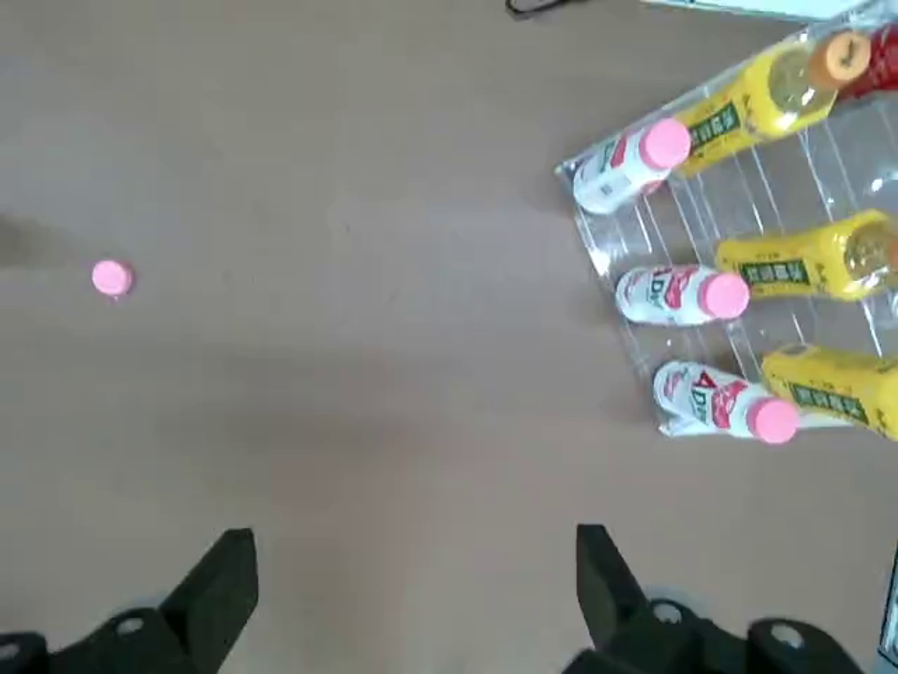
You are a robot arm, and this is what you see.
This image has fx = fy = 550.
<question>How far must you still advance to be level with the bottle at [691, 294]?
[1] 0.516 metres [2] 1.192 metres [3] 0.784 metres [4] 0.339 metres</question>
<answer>4</answer>
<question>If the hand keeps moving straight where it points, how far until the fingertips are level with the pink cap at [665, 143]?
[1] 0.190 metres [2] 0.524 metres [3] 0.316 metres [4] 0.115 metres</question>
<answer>3</answer>
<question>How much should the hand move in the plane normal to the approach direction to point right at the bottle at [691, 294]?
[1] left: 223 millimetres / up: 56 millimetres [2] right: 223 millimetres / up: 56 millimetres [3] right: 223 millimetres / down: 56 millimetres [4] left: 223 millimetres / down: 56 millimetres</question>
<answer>2</answer>
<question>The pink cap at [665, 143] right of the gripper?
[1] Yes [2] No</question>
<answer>1</answer>
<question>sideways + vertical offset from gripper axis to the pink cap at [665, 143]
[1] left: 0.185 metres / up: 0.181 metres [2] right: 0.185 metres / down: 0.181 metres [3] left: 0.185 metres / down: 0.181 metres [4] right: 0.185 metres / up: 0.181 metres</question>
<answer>4</answer>
